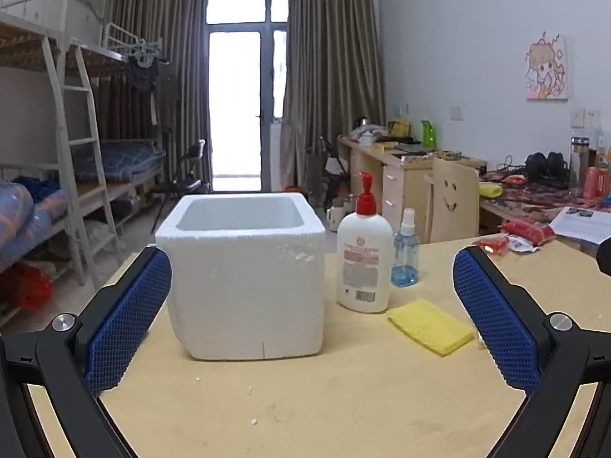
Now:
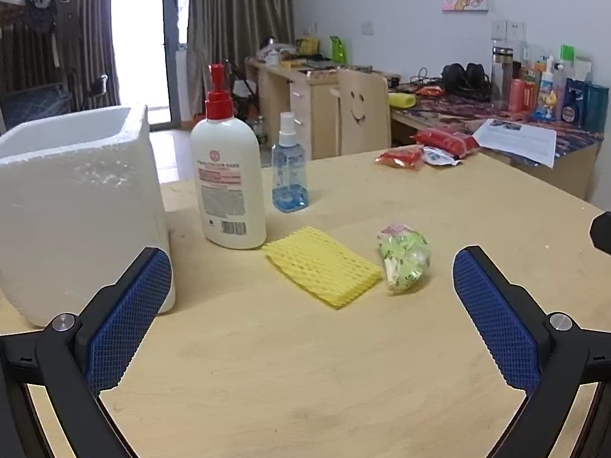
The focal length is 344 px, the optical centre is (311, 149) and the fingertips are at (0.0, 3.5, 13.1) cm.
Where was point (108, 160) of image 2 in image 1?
[303, 243]
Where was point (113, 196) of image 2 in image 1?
[297, 269]
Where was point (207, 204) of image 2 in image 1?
[346, 277]
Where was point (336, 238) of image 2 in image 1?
[441, 308]
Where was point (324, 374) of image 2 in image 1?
[430, 401]
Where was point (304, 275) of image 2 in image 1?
[419, 333]
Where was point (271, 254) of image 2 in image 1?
[393, 317]
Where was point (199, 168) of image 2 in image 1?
[345, 249]
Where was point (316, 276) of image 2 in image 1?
[428, 333]
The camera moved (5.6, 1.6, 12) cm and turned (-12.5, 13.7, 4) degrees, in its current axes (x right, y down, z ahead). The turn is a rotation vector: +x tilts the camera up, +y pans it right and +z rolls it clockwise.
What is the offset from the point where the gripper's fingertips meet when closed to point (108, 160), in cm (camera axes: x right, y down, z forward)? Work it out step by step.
In image 1: (303, 243)
Lens distortion: too large to triangulate
Depth ≈ 20.6 cm
Right of the camera ≈ -13.9 cm
Down from the camera ≈ 0.8 cm
From the fingertips = (right, down, depth) - fingertips = (-13.9, 0.8, 20.6) - (0.0, 3.5, 13.1) = (-13.9, -2.7, 7.5) cm
Would closing now pinch that exact spot? no
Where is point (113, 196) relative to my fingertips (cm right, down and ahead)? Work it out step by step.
In image 1: (297, 269)
Lens distortion: too large to triangulate
Depth ≈ 21.4 cm
Right of the camera ≈ -14.2 cm
Down from the camera ≈ 3.4 cm
From the fingertips = (right, down, depth) - fingertips = (-14.2, 3.4, 21.4) - (0.0, 3.5, 13.1) = (-14.2, -0.1, 8.3) cm
Would closing now pinch that exact spot? no
